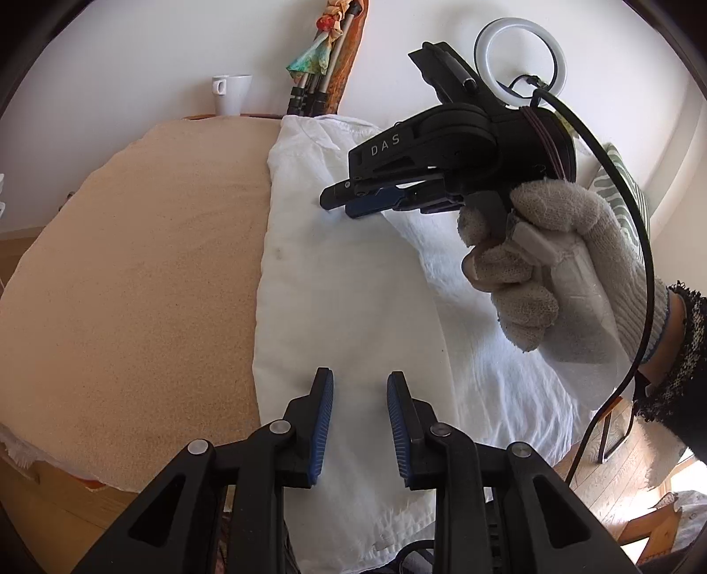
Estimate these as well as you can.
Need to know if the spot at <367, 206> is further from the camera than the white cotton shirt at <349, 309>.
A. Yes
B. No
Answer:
A.
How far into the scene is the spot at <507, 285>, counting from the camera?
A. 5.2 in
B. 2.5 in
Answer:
A.
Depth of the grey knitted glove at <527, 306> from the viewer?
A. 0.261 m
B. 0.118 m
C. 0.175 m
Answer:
B.
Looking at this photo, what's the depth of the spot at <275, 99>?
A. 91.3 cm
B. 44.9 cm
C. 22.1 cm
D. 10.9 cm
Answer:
B.
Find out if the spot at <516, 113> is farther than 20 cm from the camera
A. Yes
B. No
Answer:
B.
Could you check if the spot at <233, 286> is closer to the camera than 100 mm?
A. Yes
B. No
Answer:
B.
